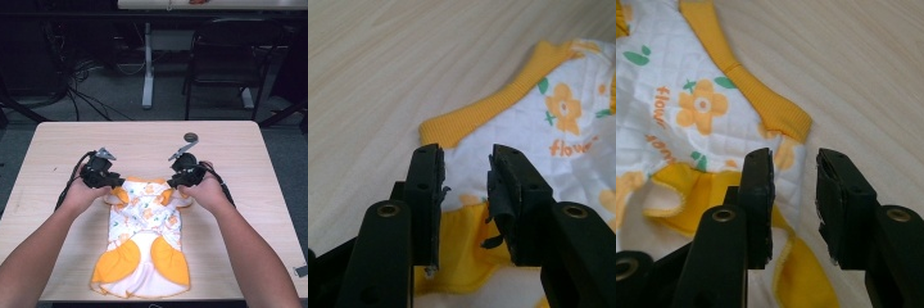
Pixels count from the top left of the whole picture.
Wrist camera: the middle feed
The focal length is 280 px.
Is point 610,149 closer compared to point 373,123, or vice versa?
point 610,149

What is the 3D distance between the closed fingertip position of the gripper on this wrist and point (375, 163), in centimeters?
6.9

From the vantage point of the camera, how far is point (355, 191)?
149 mm

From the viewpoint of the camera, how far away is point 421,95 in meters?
0.177

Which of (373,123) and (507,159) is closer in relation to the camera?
(507,159)

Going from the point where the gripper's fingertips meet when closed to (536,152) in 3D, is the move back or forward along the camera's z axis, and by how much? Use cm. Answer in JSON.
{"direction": "forward", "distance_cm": 4.2}

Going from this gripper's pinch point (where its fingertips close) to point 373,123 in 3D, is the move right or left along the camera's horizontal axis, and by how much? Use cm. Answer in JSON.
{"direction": "left", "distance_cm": 5.2}

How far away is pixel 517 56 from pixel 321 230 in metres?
0.167

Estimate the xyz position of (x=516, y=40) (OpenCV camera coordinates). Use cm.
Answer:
(3.9, -8.2, 20.3)

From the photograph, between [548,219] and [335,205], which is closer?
[548,219]

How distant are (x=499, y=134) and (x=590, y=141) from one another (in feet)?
0.166

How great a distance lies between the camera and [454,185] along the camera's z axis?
129mm

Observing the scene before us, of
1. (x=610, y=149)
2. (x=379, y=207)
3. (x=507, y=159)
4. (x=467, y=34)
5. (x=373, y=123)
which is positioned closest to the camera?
(x=379, y=207)

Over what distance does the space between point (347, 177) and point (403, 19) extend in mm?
124

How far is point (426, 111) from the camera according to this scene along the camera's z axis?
0.174 meters

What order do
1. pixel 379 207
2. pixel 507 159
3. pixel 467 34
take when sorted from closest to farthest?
pixel 379 207, pixel 507 159, pixel 467 34

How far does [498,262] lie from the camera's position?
0.119 meters

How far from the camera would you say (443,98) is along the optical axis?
0.585 feet

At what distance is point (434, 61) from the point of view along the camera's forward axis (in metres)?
0.189

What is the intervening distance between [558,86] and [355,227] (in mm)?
137

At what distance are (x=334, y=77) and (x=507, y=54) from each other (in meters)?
0.119

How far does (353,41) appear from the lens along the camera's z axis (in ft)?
0.619

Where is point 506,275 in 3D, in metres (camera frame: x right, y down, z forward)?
(0.019, 0.054, 0.124)

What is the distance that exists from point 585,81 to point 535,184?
0.392 ft

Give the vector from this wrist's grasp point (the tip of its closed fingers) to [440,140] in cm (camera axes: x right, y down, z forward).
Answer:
(-0.9, -0.3, 4.1)

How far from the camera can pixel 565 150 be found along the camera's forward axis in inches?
6.06

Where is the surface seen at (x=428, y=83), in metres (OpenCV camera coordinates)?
(-0.023, -0.047, 0.182)
